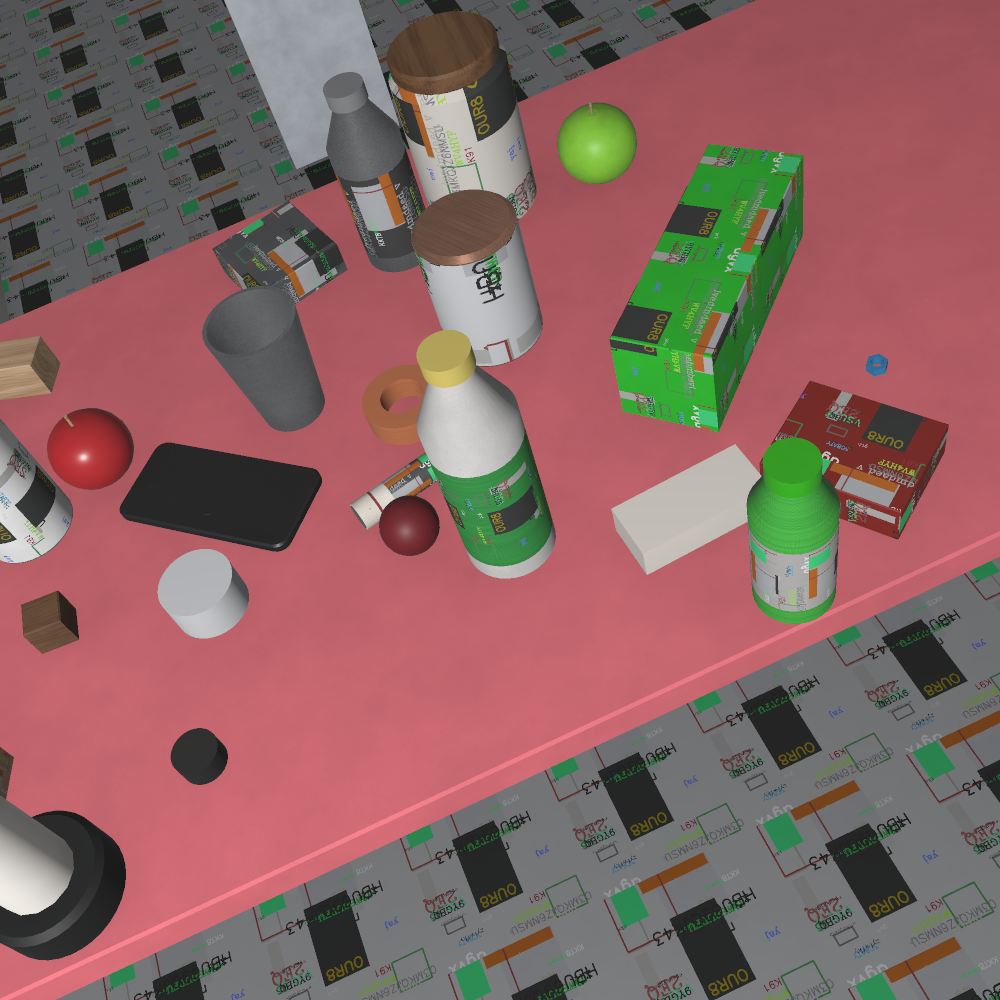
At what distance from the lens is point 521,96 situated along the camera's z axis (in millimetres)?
2246

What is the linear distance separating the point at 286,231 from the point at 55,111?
188.7 centimetres

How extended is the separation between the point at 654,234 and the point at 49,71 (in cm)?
222.0

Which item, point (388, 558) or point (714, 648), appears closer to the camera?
point (714, 648)

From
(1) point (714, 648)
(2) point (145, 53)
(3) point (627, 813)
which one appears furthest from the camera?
(2) point (145, 53)

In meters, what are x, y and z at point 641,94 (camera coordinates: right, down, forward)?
(0.122, -0.350, 1.017)

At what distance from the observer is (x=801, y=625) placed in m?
0.697

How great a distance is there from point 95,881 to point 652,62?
2.617 ft

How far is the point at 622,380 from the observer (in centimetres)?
78.8

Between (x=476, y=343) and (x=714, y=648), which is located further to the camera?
(x=476, y=343)

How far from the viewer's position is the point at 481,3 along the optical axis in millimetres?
2460

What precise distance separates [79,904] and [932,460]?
55.8 centimetres

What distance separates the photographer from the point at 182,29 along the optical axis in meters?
2.648

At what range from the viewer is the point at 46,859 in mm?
638

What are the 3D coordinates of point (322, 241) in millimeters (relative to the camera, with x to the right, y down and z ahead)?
(-142, -207, 945)

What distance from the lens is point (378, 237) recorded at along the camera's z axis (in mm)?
921

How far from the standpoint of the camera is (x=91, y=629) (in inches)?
31.59

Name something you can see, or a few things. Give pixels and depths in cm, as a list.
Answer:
- block (687, 509): 73.0 cm
- ball (409, 525): 75.3 cm
